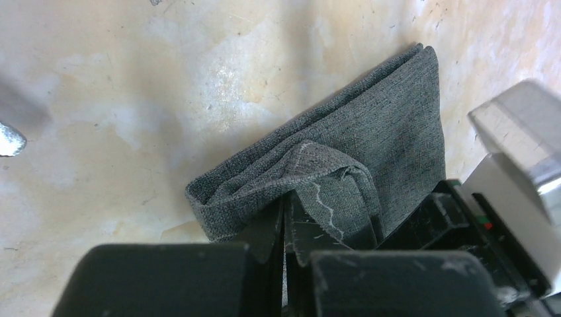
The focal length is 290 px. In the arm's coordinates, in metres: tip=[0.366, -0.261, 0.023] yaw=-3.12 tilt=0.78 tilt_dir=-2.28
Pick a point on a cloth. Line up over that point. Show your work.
Cloth: pixel (314, 153)
Going straight down, the gripper lands at: (277, 190)
Gap right in the image: about 0.015 m
Gap up in the image: about 0.022 m
Image right, in the arm's axes = (cos(yaw), sin(yaw)) = (cos(-3.12), sin(-3.12)) = (-1.000, -0.022)
Image up, in the arm's axes = (-sin(yaw), cos(yaw)) = (0.022, -1.000)
Move = gap right * image right + gap up * image up = 0.015 * (-1.000, -0.022) + 0.022 * (0.022, -1.000) = (-0.015, -0.022) m
Target = tip + move = (0.366, -0.261) + (-0.015, -0.022) = (0.351, -0.283) m
Distance to move = sqrt((-0.015)^2 + (-0.022)^2) = 0.027 m
Lined up before the move (within 0.02 m)? 0.027 >= 0.02, so no
